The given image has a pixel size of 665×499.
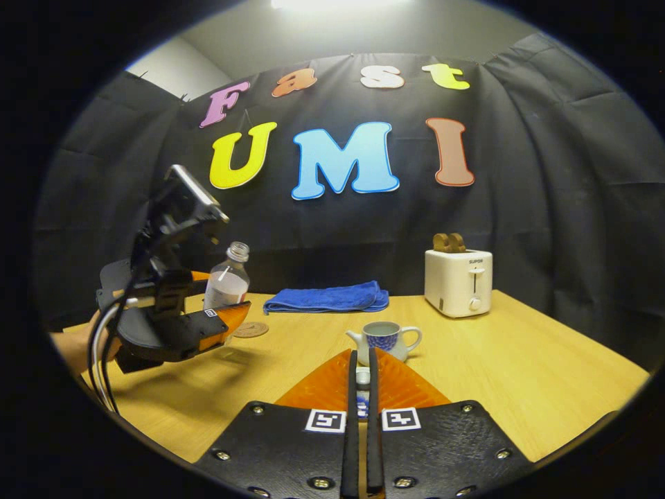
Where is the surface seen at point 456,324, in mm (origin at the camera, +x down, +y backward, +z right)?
(185, -402, 264)

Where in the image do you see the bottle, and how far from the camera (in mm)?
(226, 281), 277 mm

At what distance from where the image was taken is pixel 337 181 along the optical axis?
69.9 centimetres

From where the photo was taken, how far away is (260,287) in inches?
31.32

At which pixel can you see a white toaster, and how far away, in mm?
(458, 281), 420 mm

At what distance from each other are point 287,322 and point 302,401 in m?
0.461

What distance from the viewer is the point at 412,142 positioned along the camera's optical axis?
648 millimetres

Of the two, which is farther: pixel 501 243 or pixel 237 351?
pixel 501 243

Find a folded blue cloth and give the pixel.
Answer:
[328,299]

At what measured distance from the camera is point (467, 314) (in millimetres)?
414

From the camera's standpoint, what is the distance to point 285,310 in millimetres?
599

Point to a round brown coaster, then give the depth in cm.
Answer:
[251, 330], 44.2 cm

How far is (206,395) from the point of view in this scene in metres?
0.201

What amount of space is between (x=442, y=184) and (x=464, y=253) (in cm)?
30.2

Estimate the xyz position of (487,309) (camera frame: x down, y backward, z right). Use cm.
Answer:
(15.9, -40.5, 35.5)

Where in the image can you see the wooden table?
(526, 373)

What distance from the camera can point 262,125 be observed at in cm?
76.0

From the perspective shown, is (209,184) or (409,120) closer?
(409,120)

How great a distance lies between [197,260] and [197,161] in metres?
0.513

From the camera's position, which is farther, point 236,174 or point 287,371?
point 236,174

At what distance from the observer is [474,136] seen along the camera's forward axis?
0.599m

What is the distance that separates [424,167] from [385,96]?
1.288 ft

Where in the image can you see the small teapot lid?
(363, 378)
